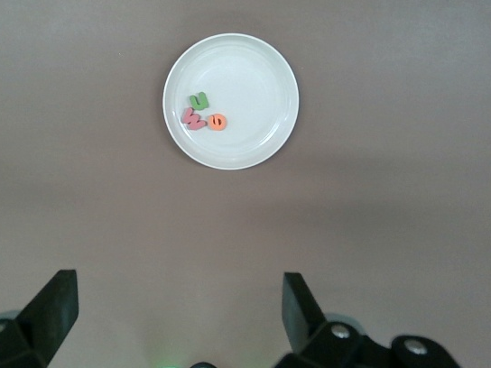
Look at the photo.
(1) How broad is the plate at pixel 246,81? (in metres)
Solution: 0.198 metres
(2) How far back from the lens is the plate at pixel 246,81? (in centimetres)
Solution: 52.1 centimetres
